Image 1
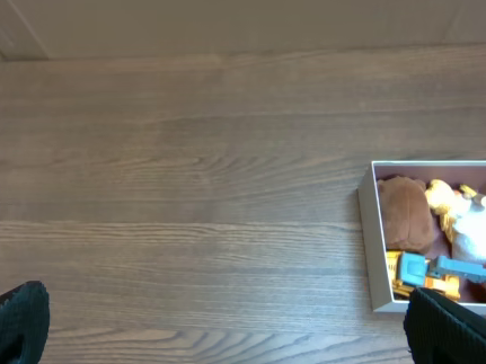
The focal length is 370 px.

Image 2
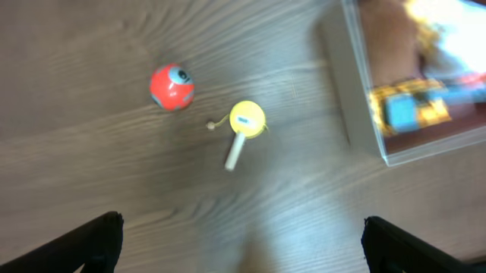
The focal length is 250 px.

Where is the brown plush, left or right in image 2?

right

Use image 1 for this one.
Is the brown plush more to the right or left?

right

